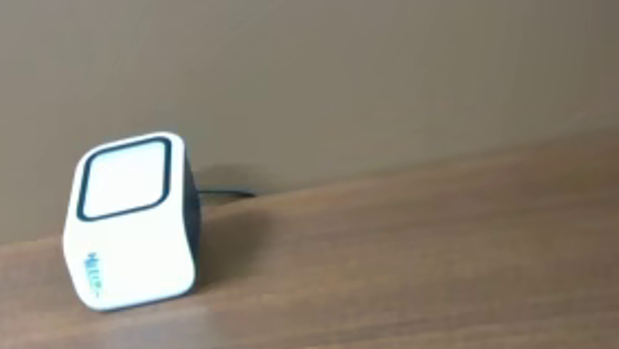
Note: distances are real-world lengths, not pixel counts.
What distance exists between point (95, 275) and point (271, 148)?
0.196 metres

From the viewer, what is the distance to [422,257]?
0.485 m

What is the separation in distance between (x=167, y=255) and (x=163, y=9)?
0.680 feet

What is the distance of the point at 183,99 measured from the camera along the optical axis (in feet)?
2.003

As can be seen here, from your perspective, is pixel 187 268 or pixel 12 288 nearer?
pixel 187 268

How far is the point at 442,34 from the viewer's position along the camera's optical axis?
1.893 feet

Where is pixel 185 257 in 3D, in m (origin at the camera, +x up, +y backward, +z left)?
(-0.059, -0.498, 0.087)

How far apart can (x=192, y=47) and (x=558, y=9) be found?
0.294 meters

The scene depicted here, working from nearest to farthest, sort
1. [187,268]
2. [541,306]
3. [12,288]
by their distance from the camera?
[541,306] < [187,268] < [12,288]

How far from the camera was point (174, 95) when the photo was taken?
24.01 inches

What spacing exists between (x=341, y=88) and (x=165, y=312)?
23.6 cm

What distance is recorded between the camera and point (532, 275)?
43.8 cm

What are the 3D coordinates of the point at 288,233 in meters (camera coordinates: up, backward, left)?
(-0.047, -0.562, 0.017)

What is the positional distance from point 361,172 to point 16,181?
1.029 ft

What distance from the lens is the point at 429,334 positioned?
1.335 feet

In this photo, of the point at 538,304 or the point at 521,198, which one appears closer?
the point at 538,304

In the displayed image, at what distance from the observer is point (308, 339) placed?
0.429 meters

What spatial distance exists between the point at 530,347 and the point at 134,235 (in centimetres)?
27.0

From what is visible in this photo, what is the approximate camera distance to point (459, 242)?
0.492 m

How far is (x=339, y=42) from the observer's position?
0.584m

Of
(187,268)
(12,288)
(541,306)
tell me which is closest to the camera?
(541,306)

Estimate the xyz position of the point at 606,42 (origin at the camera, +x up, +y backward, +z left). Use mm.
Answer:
(105, -575, -238)
